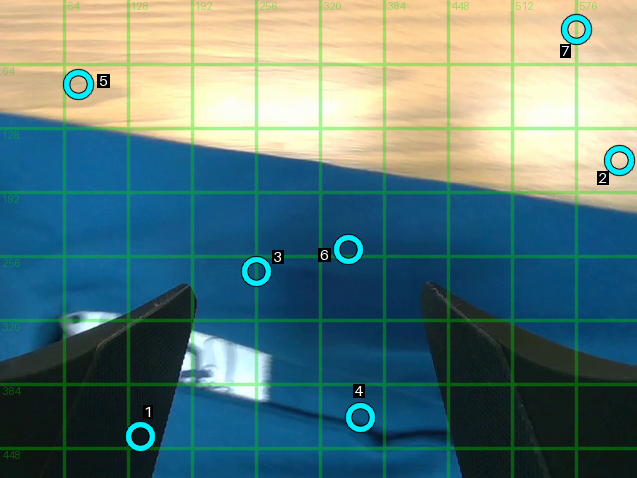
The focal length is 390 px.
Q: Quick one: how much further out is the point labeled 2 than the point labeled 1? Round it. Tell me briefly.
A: 4 cm, approximately.
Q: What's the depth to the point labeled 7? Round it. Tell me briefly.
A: Around 14 cm.
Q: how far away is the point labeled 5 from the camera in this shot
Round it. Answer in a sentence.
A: The depth is 20 cm.
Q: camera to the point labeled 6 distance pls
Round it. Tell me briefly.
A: Estimated at 18 cm.
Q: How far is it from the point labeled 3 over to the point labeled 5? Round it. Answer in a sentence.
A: It's about 13 cm.
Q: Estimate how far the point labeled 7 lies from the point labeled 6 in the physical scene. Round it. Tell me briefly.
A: About 12 cm, straight-line.
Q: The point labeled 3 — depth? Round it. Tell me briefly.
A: Looks like 19 cm.
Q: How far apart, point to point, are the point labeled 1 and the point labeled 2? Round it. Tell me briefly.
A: Straight line: 18 cm.
